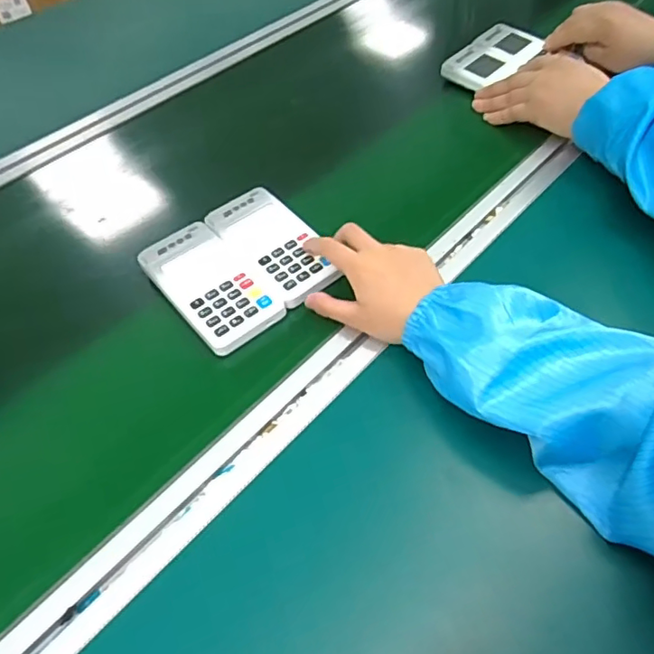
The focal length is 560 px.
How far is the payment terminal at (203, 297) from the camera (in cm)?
49.9
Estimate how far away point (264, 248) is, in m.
0.52
